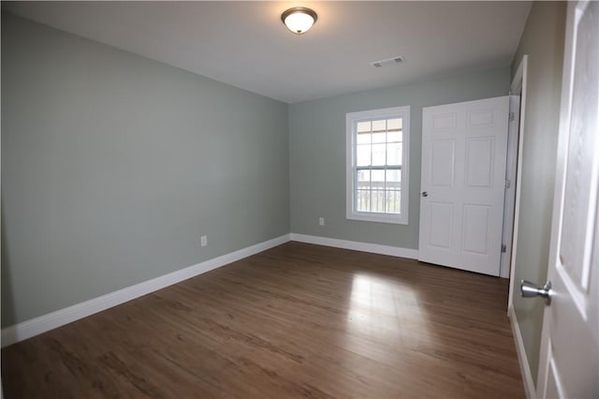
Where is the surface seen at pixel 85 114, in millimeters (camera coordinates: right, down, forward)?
(-1885, -747, 2496)

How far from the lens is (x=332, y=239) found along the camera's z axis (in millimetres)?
4785

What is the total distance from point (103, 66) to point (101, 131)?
1.96 ft

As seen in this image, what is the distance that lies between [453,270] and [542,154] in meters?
2.32

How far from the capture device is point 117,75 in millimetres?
2691

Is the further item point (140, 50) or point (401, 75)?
point (401, 75)

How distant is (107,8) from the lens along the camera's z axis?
206 cm

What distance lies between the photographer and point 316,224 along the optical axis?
16.2ft

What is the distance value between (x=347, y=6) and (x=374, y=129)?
2430 mm

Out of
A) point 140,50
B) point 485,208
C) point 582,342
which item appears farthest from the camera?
point 485,208

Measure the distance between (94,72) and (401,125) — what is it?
11.9 ft

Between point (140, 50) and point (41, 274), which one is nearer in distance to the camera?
point (41, 274)

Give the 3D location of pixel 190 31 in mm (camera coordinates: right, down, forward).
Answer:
(-924, -1424, 2400)

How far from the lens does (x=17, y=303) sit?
2.17 m

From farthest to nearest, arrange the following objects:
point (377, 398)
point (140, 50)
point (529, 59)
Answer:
point (140, 50)
point (529, 59)
point (377, 398)

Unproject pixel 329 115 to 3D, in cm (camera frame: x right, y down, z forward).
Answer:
(50, -136, 461)

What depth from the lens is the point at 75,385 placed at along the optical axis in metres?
1.75

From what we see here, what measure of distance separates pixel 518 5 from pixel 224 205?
3526 mm

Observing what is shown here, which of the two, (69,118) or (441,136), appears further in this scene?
(441,136)

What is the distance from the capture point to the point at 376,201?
173 inches

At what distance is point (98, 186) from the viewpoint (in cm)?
261

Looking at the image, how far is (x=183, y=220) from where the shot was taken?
3367 millimetres

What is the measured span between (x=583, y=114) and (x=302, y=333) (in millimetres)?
2150
